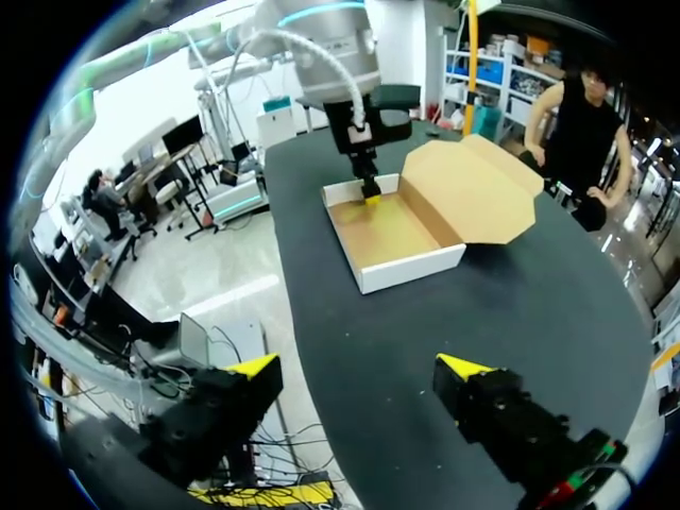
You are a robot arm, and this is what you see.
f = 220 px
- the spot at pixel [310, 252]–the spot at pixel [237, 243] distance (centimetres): 144.2
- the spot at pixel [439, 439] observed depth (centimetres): 16.1
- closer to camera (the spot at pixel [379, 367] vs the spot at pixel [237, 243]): spot at pixel [379, 367]
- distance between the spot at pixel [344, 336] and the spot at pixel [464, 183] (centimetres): 28.1
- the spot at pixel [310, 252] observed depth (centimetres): 32.1
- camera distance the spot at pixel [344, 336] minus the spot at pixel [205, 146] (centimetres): -132.4
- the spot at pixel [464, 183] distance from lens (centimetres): 29.4
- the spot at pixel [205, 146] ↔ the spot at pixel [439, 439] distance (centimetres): 252.8
